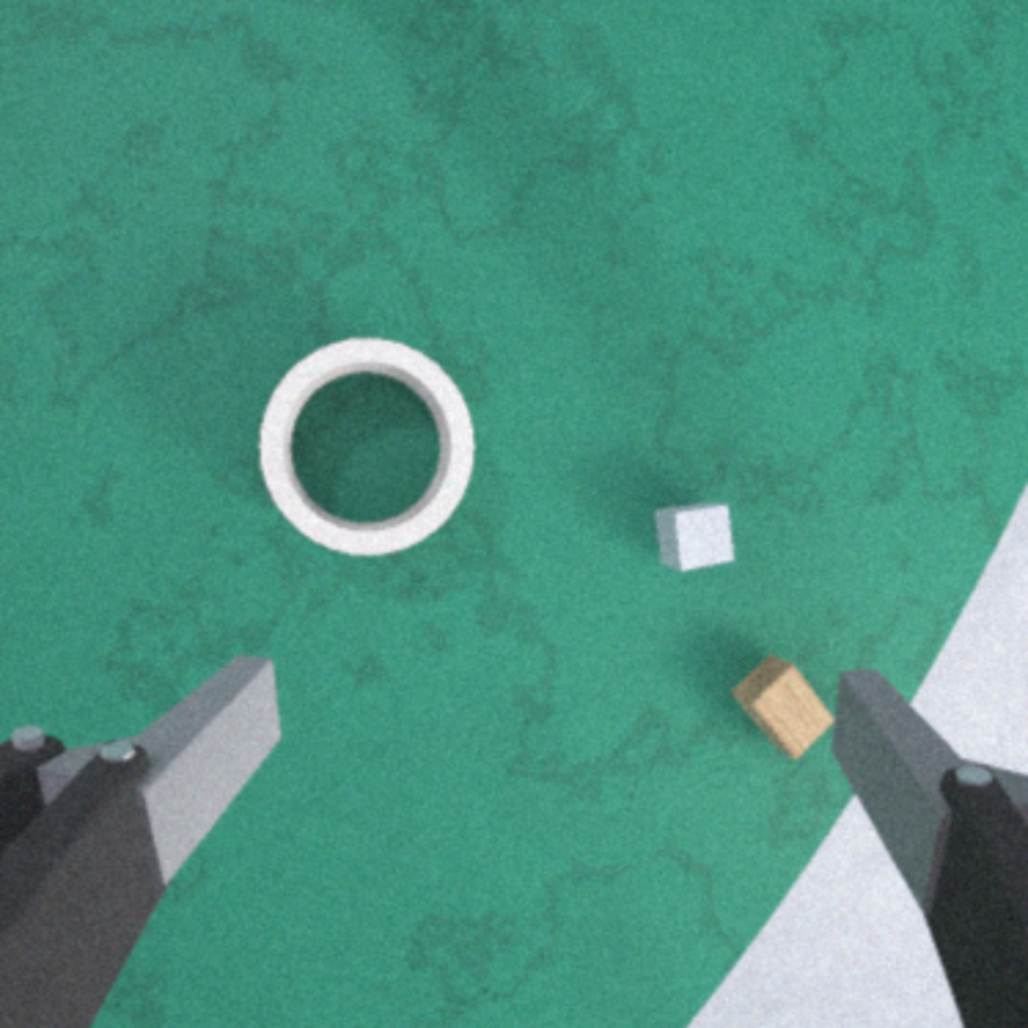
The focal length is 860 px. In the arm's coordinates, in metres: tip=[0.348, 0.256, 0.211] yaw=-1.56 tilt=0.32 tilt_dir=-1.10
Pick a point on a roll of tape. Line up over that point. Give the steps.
Roll of tape: at (454, 441)
Where the gripper would land: (416, 542)
Gap right in the image: about 0.014 m
Gap up in the image: about 0.050 m
Image right, in the arm's axes = (cos(yaw), sin(yaw)) = (cos(-1.56), sin(-1.56)) = (0.011, -1.000)
Image up, in the arm's axes = (-sin(yaw), cos(yaw)) = (1.000, 0.011)
Move = gap right * image right + gap up * image up = 0.014 * (0.011, -1.000) + 0.050 * (1.000, 0.011) = (0.050, -0.013) m
New position = tip + move = (0.348, 0.256) + (0.050, -0.013) = (0.398, 0.243) m
Length of the move = sqrt(0.050^2 + (-0.013)^2) = 0.052 m
Lined up to begin with (within 0.02 m)? 0.052 >= 0.02, so no
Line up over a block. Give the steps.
Block: at (694, 534)
Where the gripper would land: (416, 542)
Gap right in the image: about 0.137 m
Gap up in the image: about 0.005 m
Image right, in the arm's axes = (cos(yaw), sin(yaw)) = (cos(-1.56), sin(-1.56)) = (0.011, -1.000)
Image up, in the arm's axes = (-sin(yaw), cos(yaw)) = (1.000, 0.011)
Move = gap right * image right + gap up * image up = 0.137 * (0.011, -1.000) + 0.005 * (1.000, 0.011) = (0.007, -0.137) m
New position = tip + move = (0.348, 0.256) + (0.007, -0.137) = (0.355, 0.119) m
Length of the move = sqrt(0.007^2 + (-0.137)^2) = 0.137 m
Lined up to begin with (within 0.02 m)? 0.137 >= 0.02, so no
